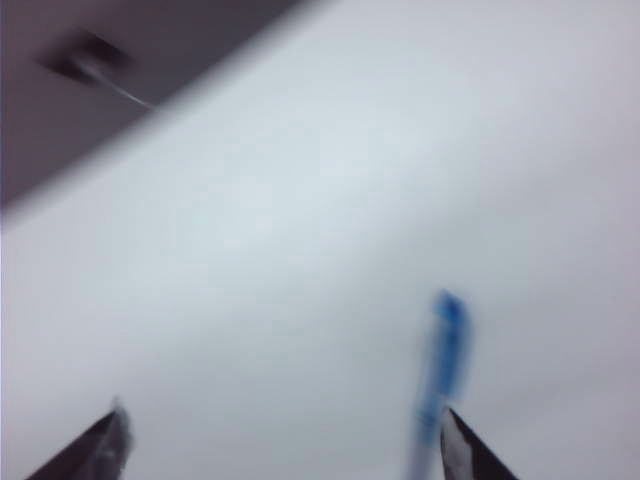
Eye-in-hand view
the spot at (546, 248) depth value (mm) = 224
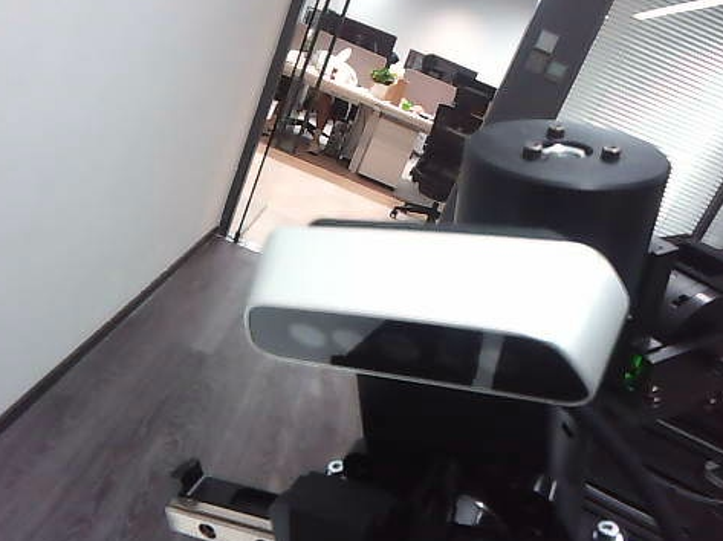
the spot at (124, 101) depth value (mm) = 1617
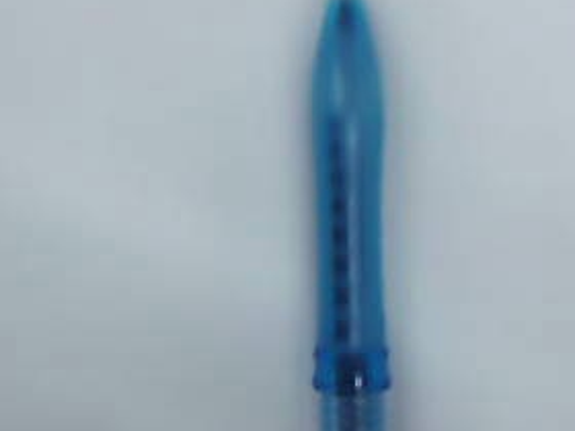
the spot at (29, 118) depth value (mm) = 133
